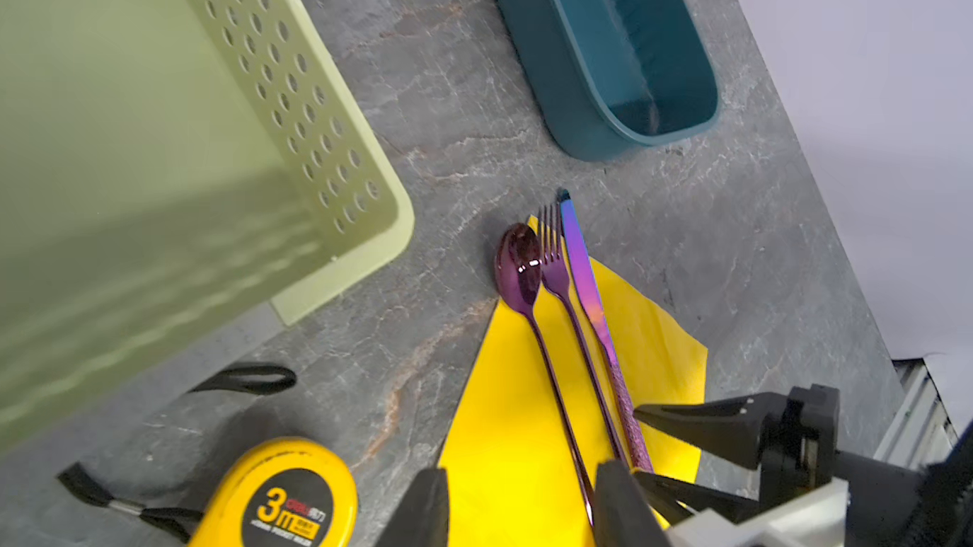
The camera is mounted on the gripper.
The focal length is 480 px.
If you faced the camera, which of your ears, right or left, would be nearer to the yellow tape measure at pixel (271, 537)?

right

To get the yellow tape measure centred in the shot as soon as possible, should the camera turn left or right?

left

